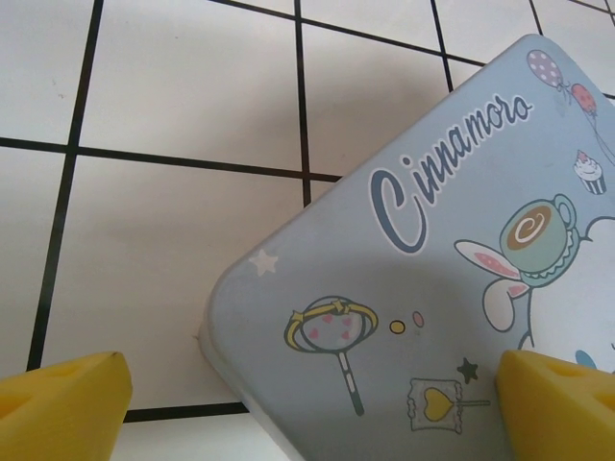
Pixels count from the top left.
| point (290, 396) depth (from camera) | 8cm |
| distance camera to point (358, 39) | 23cm |
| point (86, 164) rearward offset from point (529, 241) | 4cm |
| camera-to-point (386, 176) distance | 10cm |
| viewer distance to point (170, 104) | 17cm |
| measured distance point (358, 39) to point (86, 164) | 17cm |
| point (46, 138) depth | 15cm |
